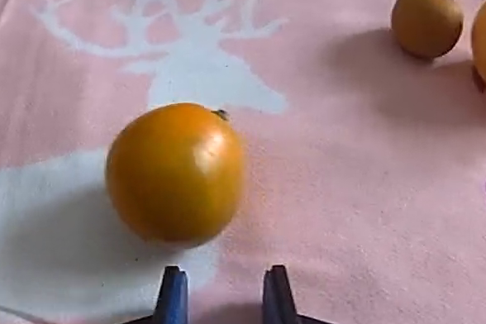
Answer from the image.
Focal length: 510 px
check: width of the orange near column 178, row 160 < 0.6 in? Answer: no
